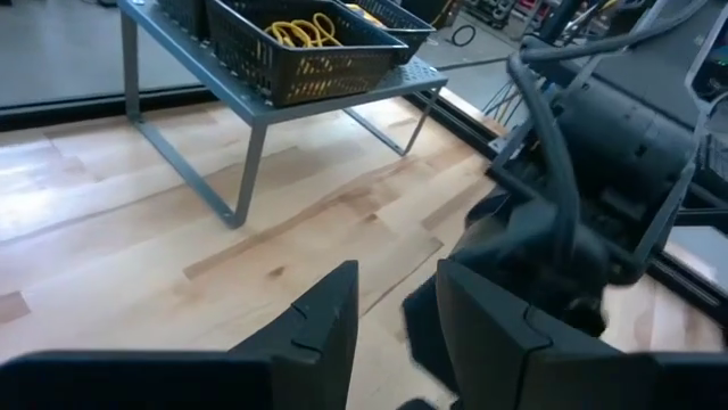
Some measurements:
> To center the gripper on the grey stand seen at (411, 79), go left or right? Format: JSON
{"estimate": "right"}
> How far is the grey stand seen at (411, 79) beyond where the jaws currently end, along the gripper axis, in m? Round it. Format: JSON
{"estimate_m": 0.39}
